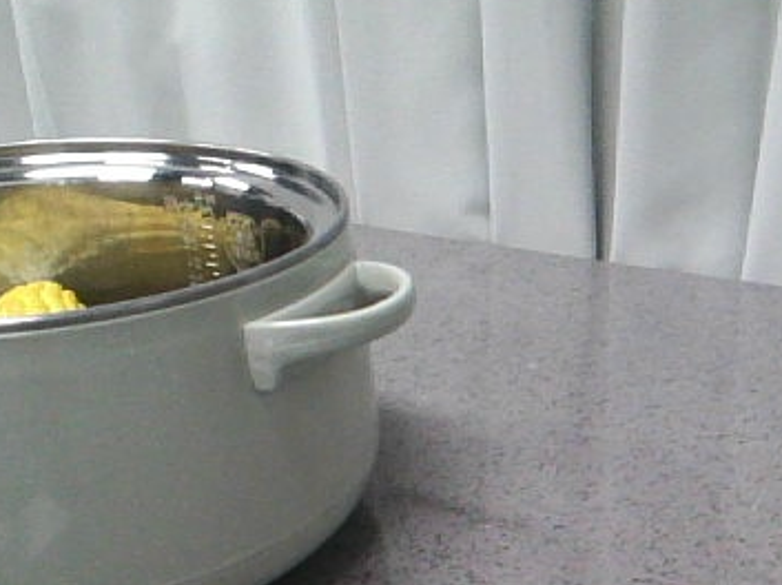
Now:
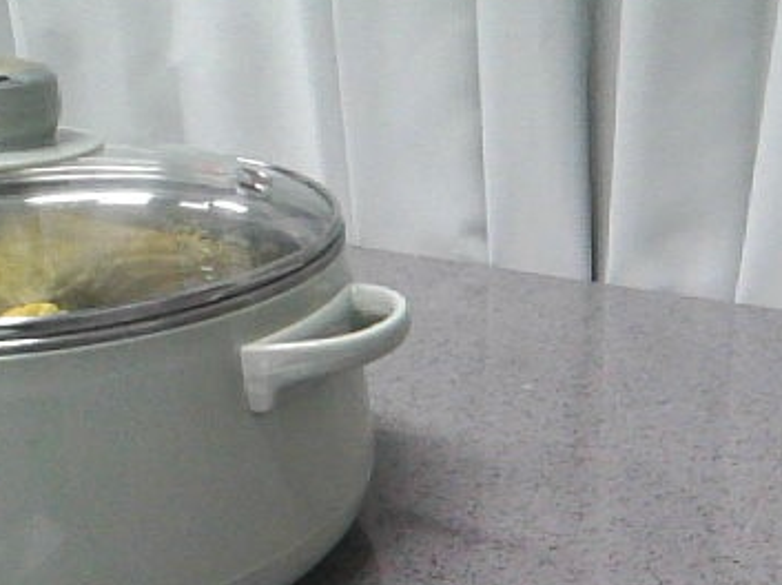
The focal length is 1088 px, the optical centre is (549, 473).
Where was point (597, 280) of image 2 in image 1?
[601, 258]
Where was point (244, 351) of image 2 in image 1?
[248, 329]
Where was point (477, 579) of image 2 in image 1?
[481, 558]
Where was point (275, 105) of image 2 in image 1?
[278, 82]
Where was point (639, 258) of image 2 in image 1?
[643, 236]
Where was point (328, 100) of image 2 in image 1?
[331, 77]
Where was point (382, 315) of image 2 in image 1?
[386, 293]
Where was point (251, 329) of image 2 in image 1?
[255, 306]
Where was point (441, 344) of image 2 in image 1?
[446, 323]
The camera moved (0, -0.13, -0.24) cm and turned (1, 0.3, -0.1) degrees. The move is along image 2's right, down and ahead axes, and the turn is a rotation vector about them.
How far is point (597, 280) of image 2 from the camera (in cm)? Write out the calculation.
Same point in image 1: (601, 258)
Lens distortion: small
Corrected for the turn = (601, 258) rotated by (-1, -0.3, 0.1) degrees = (595, 278)
Parallax in x = 595 − 597 = -2 px, too small to triangulate
Depth ≈ 83.1 cm
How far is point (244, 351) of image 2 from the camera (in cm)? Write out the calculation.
Same point in image 1: (248, 329)
Lens distortion: small
Corrected for the turn = (248, 329) rotated by (-1, -0.3, 0.1) degrees = (243, 348)
Parallax in y = 348 − 351 = -3 px, too small to triangulate
Depth ≈ 36.3 cm
